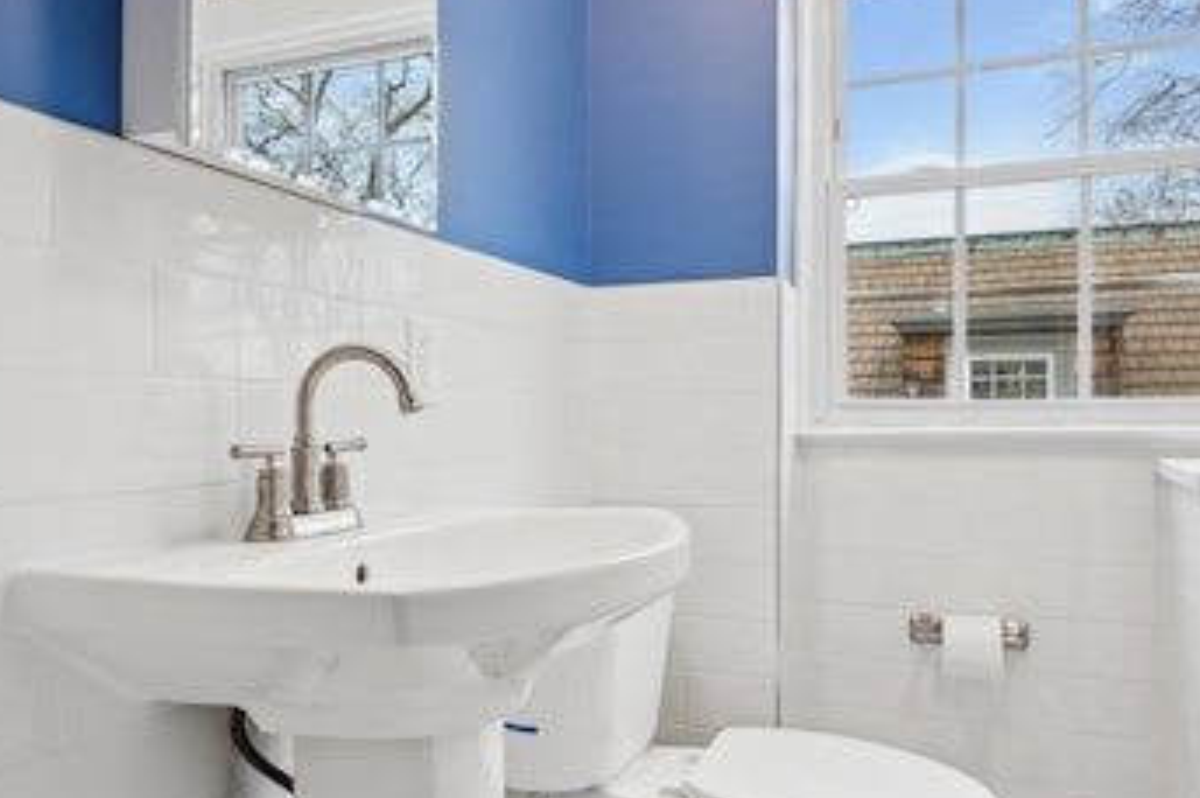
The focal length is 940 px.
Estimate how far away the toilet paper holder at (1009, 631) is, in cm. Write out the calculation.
Edges: (907, 629), (1031, 635)
Physical size ≈ 25.5 cm
Apparent size = √((1031 − 907)² + (635 − 629)²) = 124 px
Depth = focal length × physical size ÷ apparent size = 940 × 25.5 ÷ 124 = 193.3 cm
